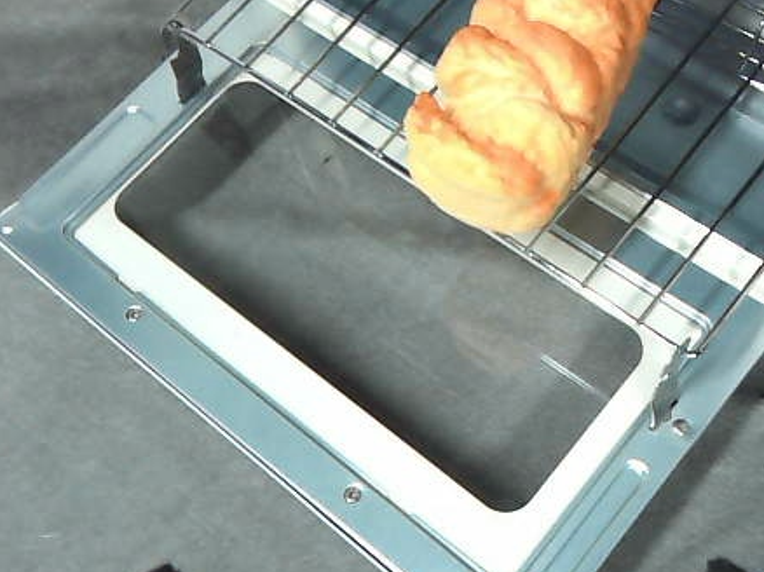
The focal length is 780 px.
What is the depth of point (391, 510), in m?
0.291
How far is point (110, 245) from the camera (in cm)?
34.2
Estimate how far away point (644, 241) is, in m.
0.313
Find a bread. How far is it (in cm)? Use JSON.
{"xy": [531, 77], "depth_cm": 24.2}
